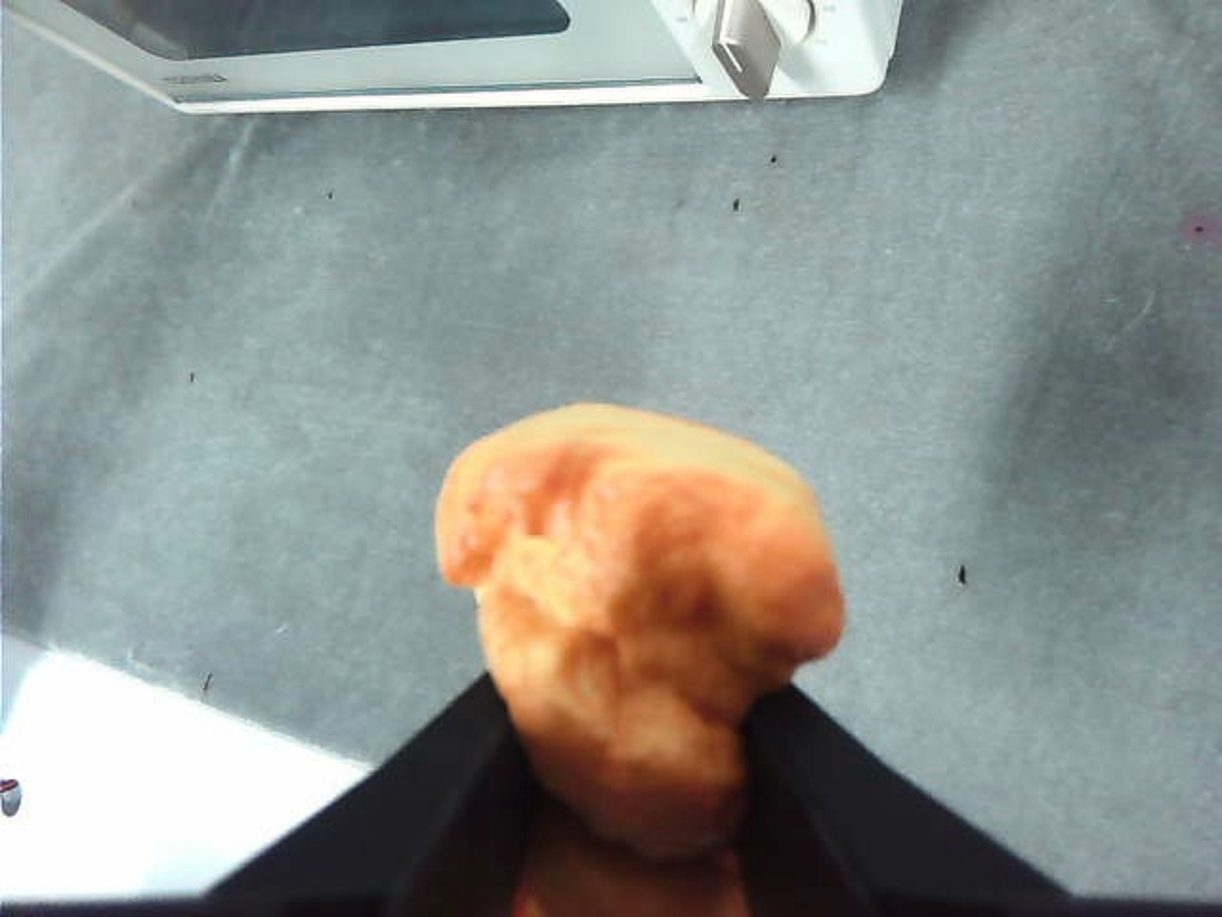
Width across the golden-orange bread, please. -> 1.5 inches
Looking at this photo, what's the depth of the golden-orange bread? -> 3.4 inches
